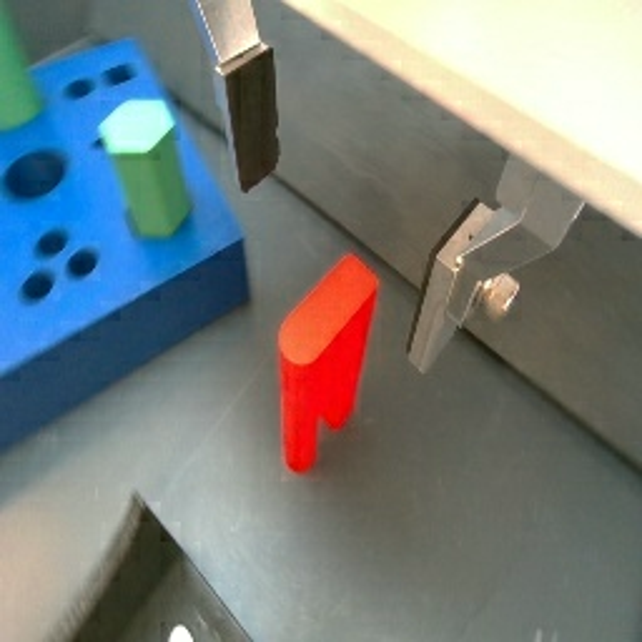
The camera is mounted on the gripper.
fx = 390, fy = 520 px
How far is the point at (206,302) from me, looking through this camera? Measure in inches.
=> 11 inches
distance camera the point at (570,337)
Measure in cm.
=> 25 centimetres
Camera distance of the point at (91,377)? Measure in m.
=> 0.25 metres
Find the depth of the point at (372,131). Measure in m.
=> 0.31 metres
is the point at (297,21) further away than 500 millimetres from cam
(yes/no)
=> no
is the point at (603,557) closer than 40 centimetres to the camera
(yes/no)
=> yes
